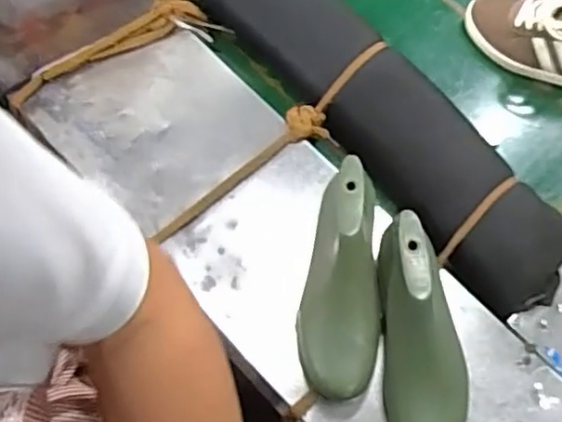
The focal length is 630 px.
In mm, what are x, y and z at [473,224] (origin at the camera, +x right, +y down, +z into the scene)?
(228, 16, 718)

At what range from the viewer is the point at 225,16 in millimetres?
881

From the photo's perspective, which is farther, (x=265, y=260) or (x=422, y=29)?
(x=422, y=29)

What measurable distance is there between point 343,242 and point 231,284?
0.504 ft

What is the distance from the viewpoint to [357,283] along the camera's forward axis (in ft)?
2.09

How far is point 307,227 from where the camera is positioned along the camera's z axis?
772 mm

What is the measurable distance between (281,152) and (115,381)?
482 mm

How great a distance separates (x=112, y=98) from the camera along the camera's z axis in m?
0.84

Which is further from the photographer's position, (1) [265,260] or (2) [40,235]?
(1) [265,260]

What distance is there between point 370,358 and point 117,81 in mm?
492

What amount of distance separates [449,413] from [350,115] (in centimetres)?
37.9

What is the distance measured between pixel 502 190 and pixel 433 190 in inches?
3.20

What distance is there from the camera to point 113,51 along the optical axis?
0.86 meters

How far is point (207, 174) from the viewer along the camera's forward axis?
78.4 centimetres

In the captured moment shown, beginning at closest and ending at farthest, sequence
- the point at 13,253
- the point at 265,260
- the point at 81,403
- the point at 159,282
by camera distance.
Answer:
the point at 13,253, the point at 159,282, the point at 81,403, the point at 265,260

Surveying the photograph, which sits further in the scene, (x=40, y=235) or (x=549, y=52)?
(x=549, y=52)

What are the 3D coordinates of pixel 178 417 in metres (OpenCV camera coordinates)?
(-0.055, 0.114, 0.357)

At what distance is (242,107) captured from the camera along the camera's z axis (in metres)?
0.84

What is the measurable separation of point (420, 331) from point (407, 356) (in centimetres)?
3.1

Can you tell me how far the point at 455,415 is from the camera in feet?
2.03

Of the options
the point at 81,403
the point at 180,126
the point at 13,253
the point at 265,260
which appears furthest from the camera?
the point at 180,126

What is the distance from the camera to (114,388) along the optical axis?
1.163ft

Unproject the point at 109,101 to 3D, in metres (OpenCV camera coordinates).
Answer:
(-0.217, -0.141, 0.837)
